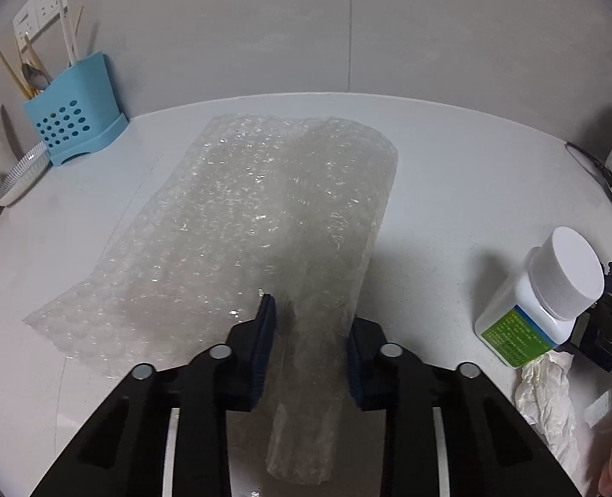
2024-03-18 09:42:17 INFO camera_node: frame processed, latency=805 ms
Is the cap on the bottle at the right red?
No, it's white.
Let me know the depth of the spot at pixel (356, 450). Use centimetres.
Seen from the camera, the spot at pixel (356, 450) lies at a depth of 8.9 cm.
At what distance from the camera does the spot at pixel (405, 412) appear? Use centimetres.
In this image, the depth of the spot at pixel (405, 412) is roughly 5.3 cm.
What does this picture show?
A black two-fingered gripper is at a sheet of clear bubble wrap on a white table, with a white bottle to the right and a blue utensil holder at the back left.
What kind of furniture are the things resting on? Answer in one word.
Table
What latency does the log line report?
805 ms
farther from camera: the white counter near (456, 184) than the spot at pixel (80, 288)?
Yes.
